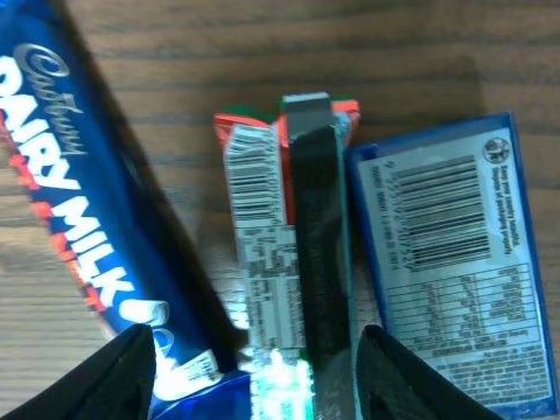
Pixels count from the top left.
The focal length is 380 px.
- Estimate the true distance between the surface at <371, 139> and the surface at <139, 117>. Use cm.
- Best guess: 7 centimeters.
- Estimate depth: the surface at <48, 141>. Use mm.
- That's 98 millimeters.
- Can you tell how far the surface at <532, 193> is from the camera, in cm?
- Approximately 11 centimeters.
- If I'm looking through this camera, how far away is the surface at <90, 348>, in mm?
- It's 130 millimeters away.
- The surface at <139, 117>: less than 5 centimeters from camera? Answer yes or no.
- No.
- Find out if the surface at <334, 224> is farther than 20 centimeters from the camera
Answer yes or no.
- No.
